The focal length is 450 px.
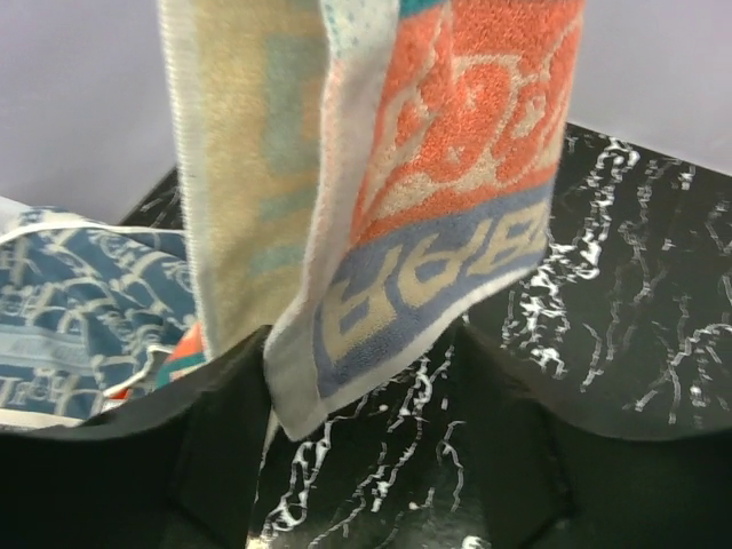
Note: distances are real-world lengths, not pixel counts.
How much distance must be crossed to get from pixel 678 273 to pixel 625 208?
9.5 cm

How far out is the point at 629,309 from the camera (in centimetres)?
46.4

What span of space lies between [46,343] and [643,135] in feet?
2.421

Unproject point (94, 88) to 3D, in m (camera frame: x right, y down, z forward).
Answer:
(-0.325, -0.224, 0.521)

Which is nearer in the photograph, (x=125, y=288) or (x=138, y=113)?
(x=125, y=288)

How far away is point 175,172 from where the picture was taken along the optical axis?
0.605m

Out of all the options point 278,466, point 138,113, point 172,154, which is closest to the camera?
point 278,466

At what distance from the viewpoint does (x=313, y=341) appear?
130 millimetres

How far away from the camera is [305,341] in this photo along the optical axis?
0.127 metres

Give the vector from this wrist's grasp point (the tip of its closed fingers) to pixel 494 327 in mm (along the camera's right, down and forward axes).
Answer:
(131, 31, 317)

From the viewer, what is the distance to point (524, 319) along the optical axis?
0.468 meters

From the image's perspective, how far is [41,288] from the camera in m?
0.503

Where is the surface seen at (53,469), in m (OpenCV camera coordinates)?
(-0.023, 0.014, 0.032)

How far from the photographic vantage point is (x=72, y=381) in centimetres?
45.6

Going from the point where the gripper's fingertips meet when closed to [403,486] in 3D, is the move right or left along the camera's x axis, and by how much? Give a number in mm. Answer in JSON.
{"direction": "right", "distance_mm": 31}

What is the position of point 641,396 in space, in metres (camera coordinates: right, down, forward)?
(0.258, 0.111, 0.423)

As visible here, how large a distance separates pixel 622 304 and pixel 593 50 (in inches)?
11.38

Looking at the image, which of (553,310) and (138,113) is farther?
(138,113)

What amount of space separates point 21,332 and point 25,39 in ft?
0.997

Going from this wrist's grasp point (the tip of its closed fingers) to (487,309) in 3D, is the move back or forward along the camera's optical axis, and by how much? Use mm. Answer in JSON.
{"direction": "forward", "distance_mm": 327}

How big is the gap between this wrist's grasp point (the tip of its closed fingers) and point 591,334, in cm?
38.3

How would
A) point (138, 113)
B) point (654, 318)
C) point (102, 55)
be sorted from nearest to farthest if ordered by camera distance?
point (654, 318) < point (102, 55) < point (138, 113)

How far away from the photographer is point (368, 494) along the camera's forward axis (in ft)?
1.320

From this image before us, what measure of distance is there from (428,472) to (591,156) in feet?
1.415

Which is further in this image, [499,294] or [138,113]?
[138,113]

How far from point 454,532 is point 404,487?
35.1 centimetres

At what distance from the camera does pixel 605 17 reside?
1.540 feet
